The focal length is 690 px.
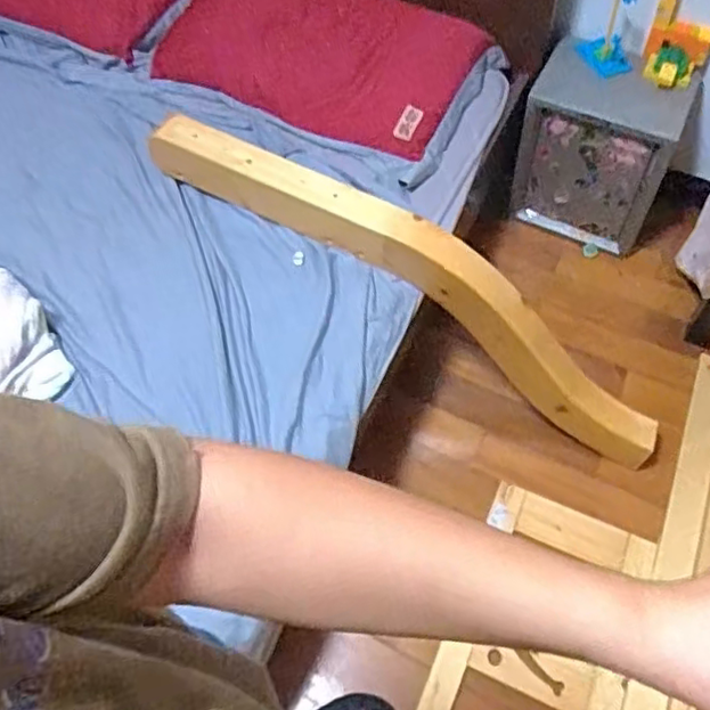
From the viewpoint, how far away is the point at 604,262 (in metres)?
1.549

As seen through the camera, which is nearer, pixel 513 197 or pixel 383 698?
pixel 383 698

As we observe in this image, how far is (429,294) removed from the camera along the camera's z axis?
1192 millimetres

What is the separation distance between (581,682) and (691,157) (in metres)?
1.144

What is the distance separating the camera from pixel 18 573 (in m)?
0.274

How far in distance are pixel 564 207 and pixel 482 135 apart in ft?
1.040

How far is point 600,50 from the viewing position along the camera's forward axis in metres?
1.345

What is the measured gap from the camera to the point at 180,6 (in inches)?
55.14

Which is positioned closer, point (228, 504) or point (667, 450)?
point (228, 504)

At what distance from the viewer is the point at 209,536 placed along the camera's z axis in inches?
12.57

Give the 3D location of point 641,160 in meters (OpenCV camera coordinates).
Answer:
(0.590, -0.405, 1.335)

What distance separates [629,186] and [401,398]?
0.661 m

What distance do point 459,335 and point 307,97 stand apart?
0.622 m

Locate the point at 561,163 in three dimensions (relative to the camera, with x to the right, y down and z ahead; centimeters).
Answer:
(45.5, -42.4, 143.8)

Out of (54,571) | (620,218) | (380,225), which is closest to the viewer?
(54,571)

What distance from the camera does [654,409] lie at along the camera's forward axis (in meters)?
1.380

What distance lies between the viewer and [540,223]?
1.568 metres

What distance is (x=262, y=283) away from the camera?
125.2 cm

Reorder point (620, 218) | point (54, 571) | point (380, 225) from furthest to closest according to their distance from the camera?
point (620, 218) → point (380, 225) → point (54, 571)

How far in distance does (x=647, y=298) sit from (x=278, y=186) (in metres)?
0.867

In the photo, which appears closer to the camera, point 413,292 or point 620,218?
point 413,292

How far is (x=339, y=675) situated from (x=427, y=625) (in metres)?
0.972

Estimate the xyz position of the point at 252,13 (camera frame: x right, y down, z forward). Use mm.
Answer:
(-211, -733, 1421)
